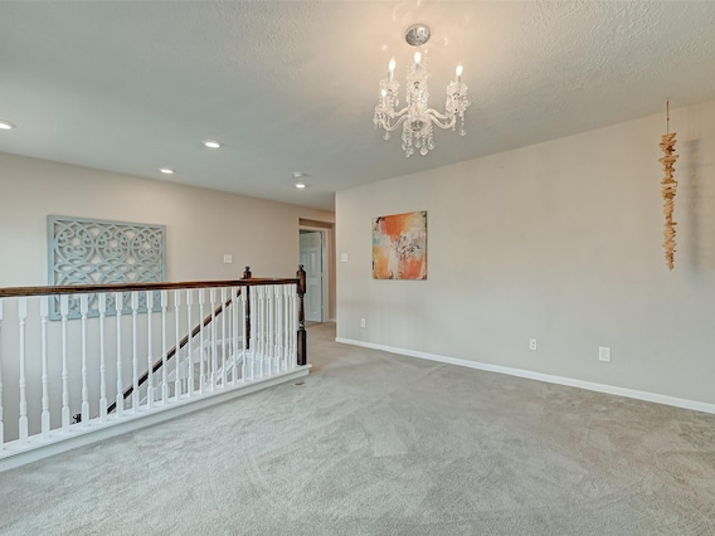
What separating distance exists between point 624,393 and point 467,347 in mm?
1420

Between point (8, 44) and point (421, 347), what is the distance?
4134 millimetres

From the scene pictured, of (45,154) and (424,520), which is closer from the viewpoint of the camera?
(424,520)

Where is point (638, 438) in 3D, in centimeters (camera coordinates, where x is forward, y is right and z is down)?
(209, 181, 109)

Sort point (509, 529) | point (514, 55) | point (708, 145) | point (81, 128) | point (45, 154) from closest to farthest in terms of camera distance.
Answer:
point (509, 529) → point (514, 55) → point (708, 145) → point (81, 128) → point (45, 154)

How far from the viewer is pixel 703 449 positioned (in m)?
1.94

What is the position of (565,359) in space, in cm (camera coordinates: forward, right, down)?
(308, 196, 86)

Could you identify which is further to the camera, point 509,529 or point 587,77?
point 587,77

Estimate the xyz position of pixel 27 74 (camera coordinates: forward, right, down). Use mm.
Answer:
(2126, -2028, -1187)

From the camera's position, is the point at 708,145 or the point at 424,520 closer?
the point at 424,520

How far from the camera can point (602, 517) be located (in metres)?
1.45

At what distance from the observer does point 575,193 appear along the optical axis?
9.91 ft

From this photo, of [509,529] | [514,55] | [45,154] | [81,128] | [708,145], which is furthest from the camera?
[45,154]

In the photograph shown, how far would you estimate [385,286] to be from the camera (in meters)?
4.57

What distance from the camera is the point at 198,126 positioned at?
2857 mm

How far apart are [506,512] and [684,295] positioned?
7.60ft

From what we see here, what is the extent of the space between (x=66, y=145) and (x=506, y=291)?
4.58m

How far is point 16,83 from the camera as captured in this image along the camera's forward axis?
223 centimetres

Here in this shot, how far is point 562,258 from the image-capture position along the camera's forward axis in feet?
10.2

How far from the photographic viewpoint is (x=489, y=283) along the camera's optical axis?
11.8 ft

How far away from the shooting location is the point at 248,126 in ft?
9.37

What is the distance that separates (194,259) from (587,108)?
4903 mm

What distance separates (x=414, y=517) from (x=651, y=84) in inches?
117
